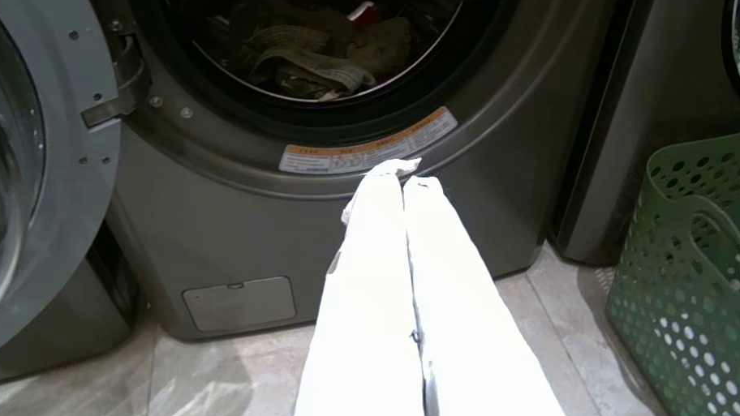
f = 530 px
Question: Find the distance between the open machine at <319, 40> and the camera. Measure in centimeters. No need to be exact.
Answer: 77 cm.

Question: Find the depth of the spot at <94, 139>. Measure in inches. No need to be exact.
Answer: 20 in.

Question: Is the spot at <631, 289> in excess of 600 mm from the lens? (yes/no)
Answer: Yes.

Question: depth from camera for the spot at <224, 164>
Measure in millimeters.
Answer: 660 mm.

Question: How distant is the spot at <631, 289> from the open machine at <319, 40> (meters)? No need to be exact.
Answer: 0.58 m.

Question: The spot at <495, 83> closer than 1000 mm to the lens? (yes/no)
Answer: Yes.

